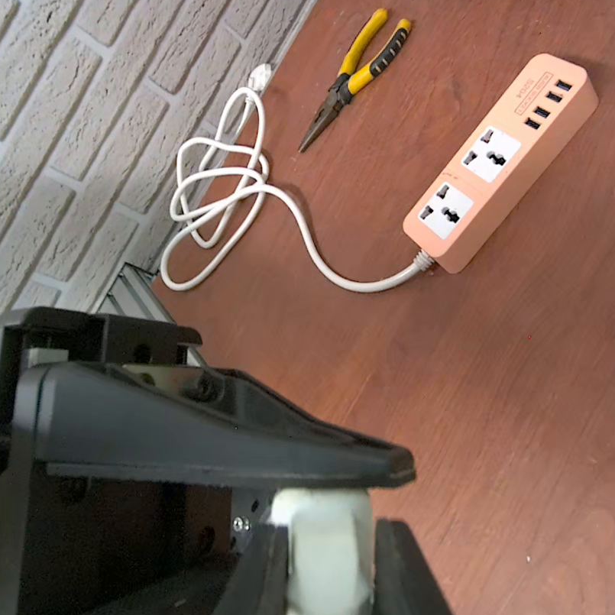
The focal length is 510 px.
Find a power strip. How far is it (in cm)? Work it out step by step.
Location: (546, 103)
Edges: (471, 134), (532, 184)
Size in pixels = √((532 − 471)² + (184 − 134)²) = 79 px
Real size ≈ 5.8 cm
Depth = focal length × real size ÷ size in pixels = 510 × 5.8 ÷ 79 = 37.4 cm
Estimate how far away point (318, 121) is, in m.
0.553
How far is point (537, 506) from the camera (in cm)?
30.8
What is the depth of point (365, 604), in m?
0.078
